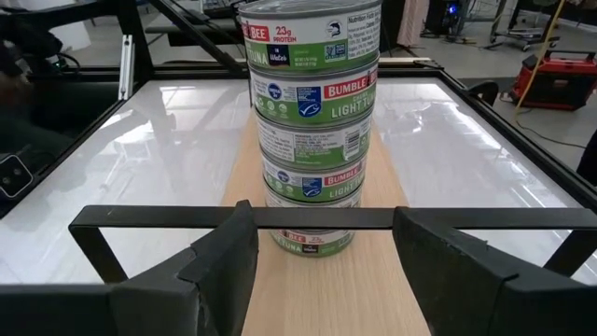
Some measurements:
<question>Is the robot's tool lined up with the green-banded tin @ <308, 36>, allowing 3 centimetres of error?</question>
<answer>no</answer>
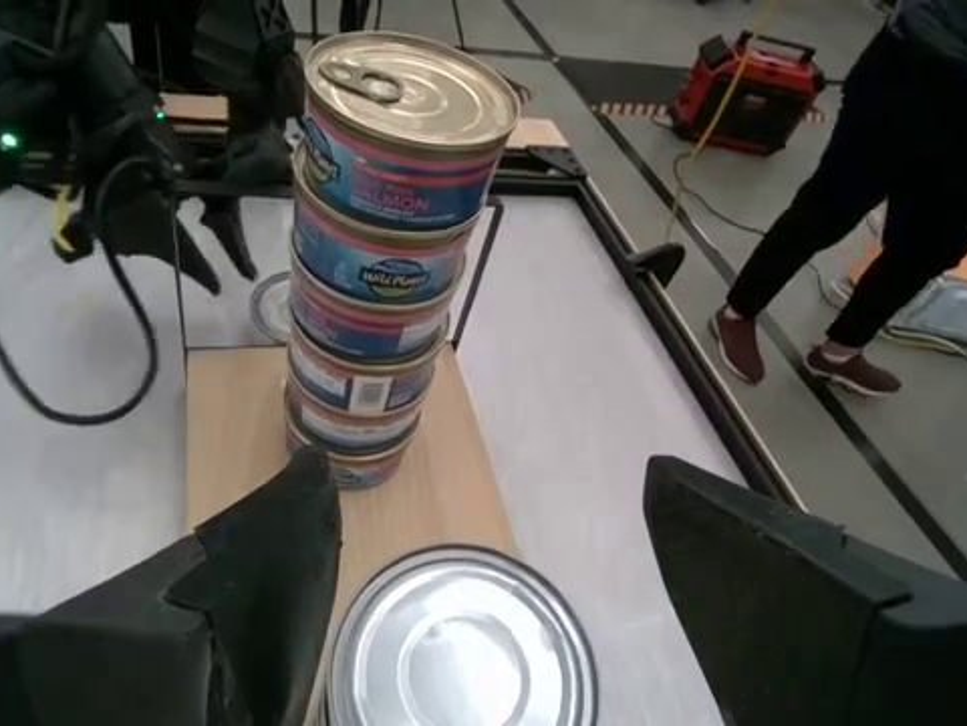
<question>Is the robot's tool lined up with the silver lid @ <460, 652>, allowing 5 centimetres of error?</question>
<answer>no</answer>
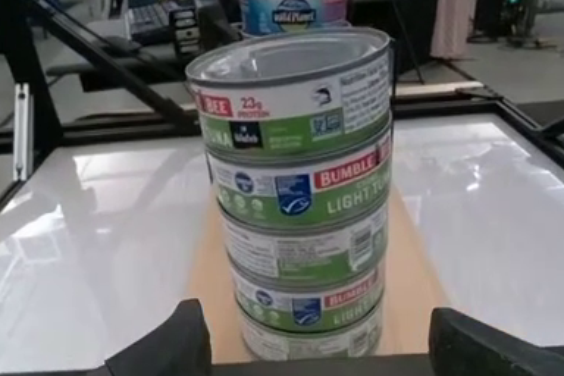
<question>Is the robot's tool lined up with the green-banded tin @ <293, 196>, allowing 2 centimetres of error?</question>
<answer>yes</answer>
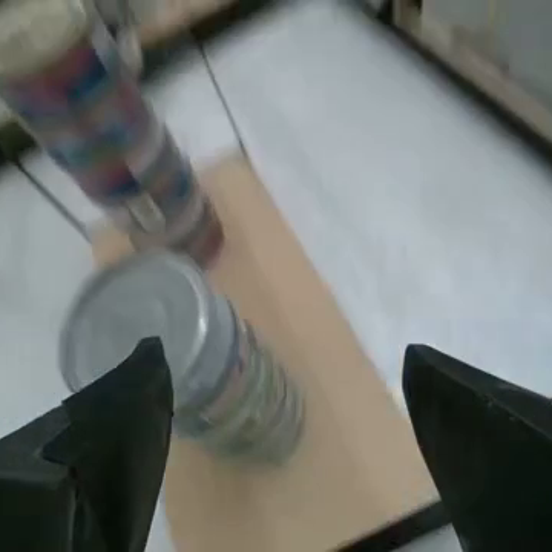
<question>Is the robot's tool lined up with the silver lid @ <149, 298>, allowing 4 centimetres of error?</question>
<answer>no</answer>
